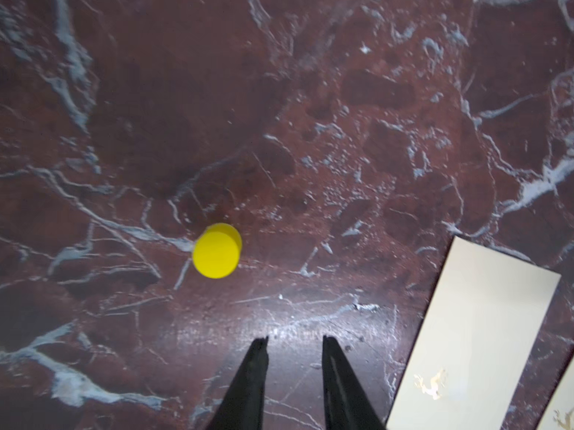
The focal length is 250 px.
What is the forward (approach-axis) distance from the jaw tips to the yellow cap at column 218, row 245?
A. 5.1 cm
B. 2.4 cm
A.
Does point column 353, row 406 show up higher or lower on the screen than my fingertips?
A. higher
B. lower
B.
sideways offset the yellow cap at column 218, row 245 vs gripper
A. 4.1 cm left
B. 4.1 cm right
A.
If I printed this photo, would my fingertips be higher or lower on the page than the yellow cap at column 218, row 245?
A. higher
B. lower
B.
